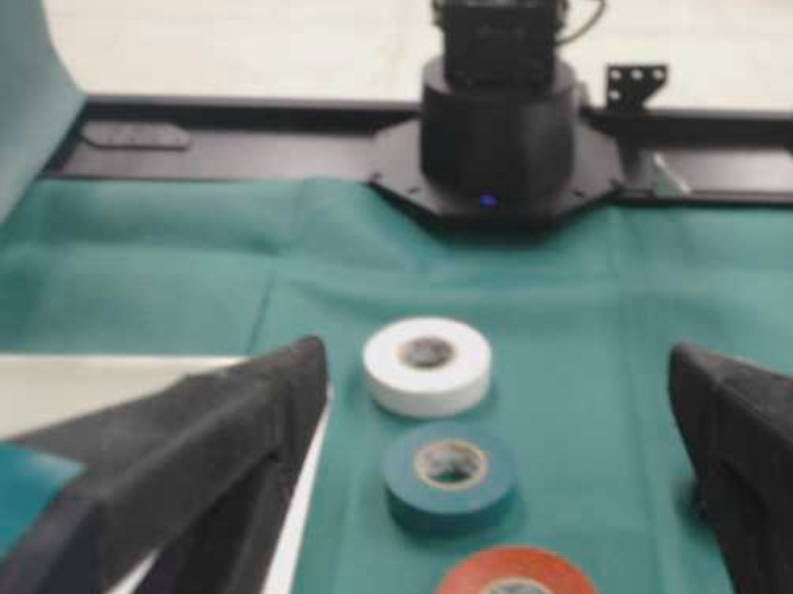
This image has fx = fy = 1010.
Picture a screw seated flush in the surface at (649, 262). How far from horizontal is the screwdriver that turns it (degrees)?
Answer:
90°
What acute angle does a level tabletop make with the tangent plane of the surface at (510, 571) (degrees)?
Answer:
9°
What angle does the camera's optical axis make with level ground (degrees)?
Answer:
33°
